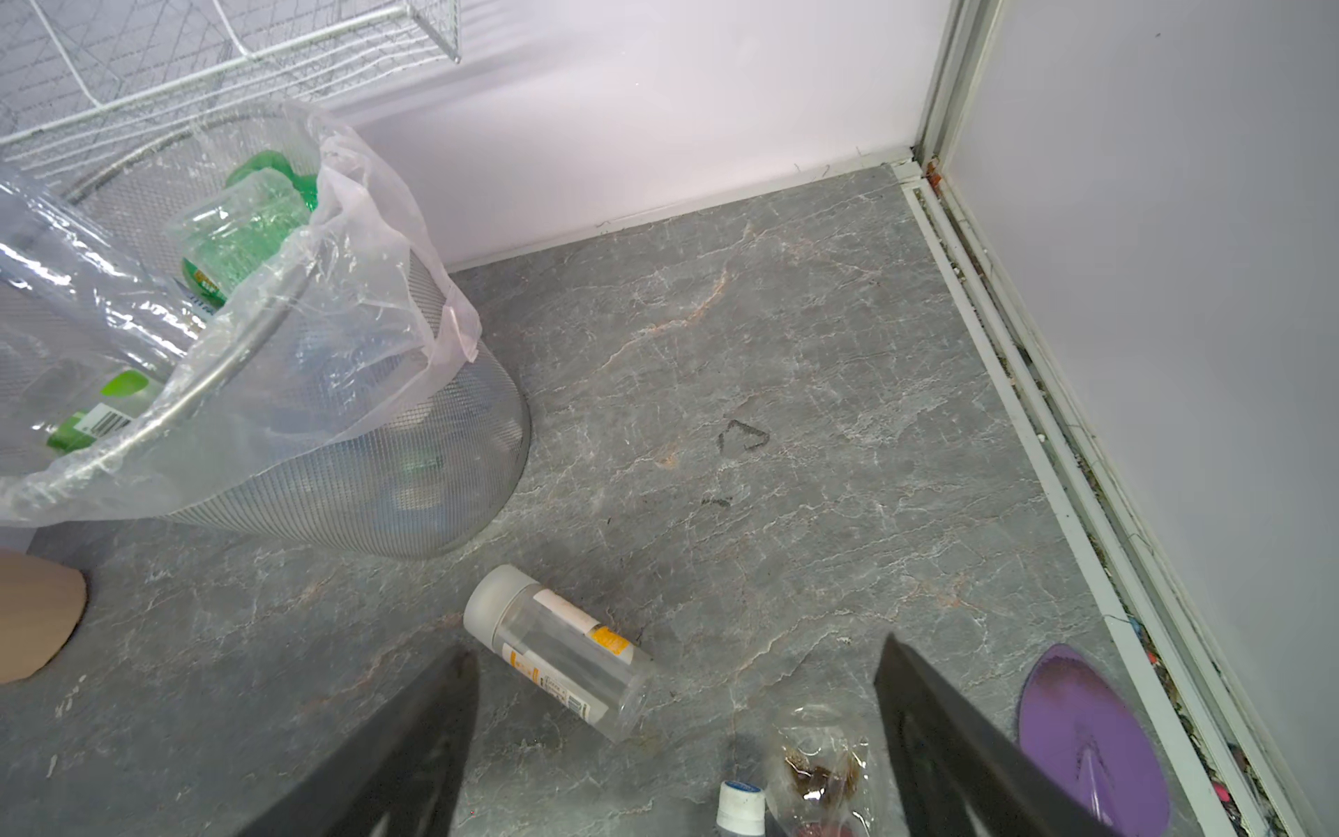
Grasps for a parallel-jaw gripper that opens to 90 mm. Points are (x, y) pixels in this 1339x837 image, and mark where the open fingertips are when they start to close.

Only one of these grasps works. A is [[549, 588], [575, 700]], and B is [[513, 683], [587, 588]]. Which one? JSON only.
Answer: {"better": "B", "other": "too_narrow"}

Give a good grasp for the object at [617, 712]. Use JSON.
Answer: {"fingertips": [[533, 693], [593, 595]]}

